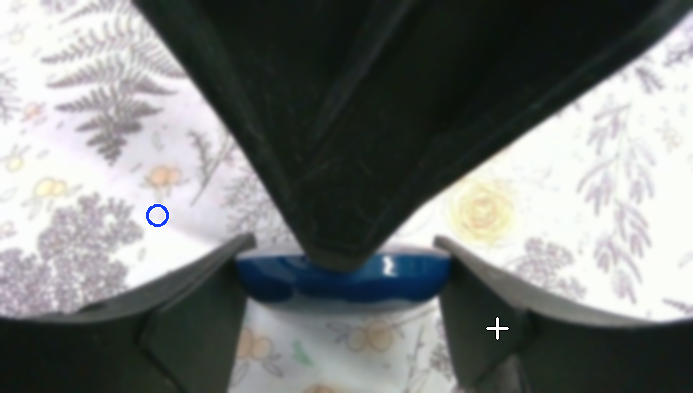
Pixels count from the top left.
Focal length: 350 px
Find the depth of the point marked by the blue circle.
6.8 in
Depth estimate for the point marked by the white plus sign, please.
3.3 in
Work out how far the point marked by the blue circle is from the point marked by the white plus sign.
6.3 in
